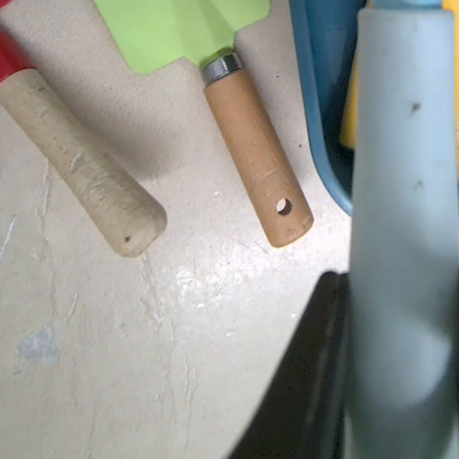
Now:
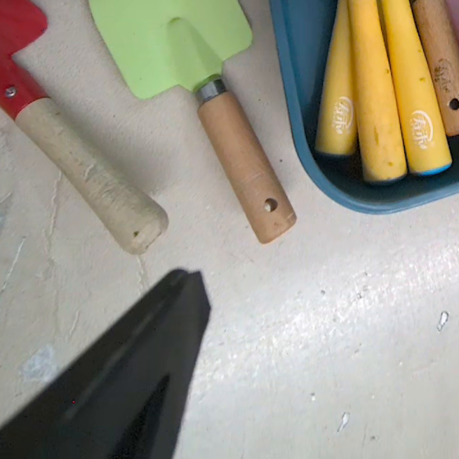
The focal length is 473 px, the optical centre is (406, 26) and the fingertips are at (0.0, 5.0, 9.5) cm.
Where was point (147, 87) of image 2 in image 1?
[146, 59]
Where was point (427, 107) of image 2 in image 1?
out of view
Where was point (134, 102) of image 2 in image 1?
[132, 75]
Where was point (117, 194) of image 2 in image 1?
[107, 190]
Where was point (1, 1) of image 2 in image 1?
out of view
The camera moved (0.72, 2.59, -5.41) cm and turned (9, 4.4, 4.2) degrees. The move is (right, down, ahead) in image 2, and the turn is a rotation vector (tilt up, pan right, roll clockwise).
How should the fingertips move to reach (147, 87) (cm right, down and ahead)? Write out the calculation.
Match in image 1: (146, 59)
Lens distortion: small
Corrected for the turn = (146, 59) rotated by (-9, -4.4, -4.2) degrees = (95, 161)
Parallax in y = 161 - 87 = 74 px
Pixels from centre = 161 - 26 = 135 px
Depth = (focal length · move down - pixels from centre · move ahead) / parallax = (473 · 2.59 - 135 · (-5.41)) / 74 = (1225.07 - (-730.35)) / 74 = 1955.42 / 74 = 26.4 cm
Right of the camera ≈ -14.4 cm
Down from the camera ≈ 3.2 cm
Offset = (right, down, depth) - fingertips = (-14.4, 3.2, 26.4) - (0.0, 5.0, 9.5) = (-14.4, -1.8, 16.9) cm
Is that point where the fingertips would close? no
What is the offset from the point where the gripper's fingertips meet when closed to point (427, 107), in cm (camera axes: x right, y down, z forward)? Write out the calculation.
Match in image 1: out of view, so can't triangulate
Depth by eye ≈ 26.8 cm
Right of the camera ≈ 1.2 cm
Down from the camera ≈ 4.3 cm
Offset = (right, down, depth) - fingertips = (1.2, 4.3, 26.8) - (0.0, 5.0, 9.5) = (1.2, -0.7, 17.3) cm
Is that point where the fingertips would close? no
